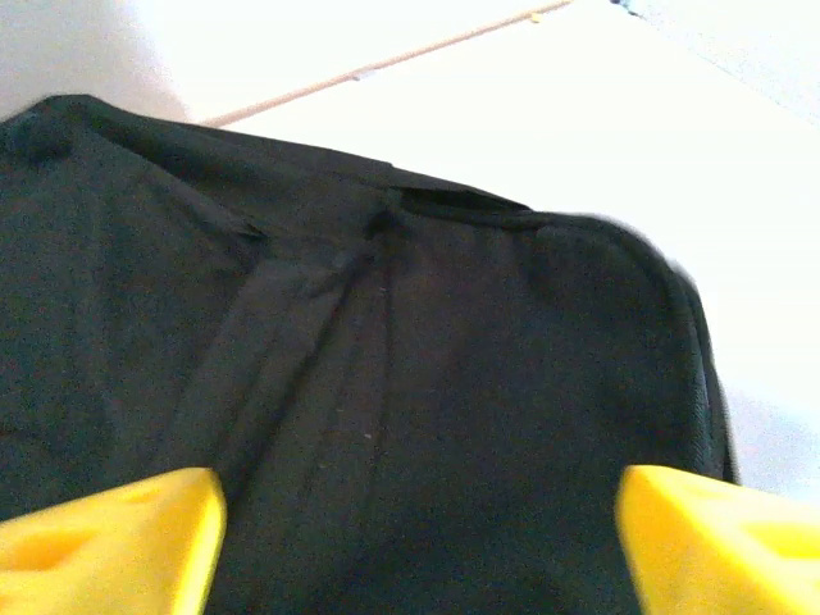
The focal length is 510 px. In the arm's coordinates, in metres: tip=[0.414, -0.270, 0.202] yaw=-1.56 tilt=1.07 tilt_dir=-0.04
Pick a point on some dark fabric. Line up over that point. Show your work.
Dark fabric: at (419, 370)
Spot straight below the gripper: (390, 585)
Gap right in the image ≈ 0.012 m
Gap up in the image ≈ 0.097 m
Image right, in the arm's axes = (cos(yaw), sin(yaw)) = (cos(-1.56), sin(-1.56)) = (0.011, -1.000)
Image up, in the arm's axes = (-sin(yaw), cos(yaw)) = (1.000, 0.011)
Move = gap right × image right + gap up × image up = 0.012 × (0.011, -1.000) + 0.097 × (1.000, 0.011) = (0.097, -0.011) m
New position = tip + move = (0.414, -0.270) + (0.097, -0.011) = (0.511, -0.281) m
Distance to move = √(0.097² + (-0.011)²) = 0.098 m
Lined up before the move (within 0.02 m)? 0.098 ≥ 0.02, so no
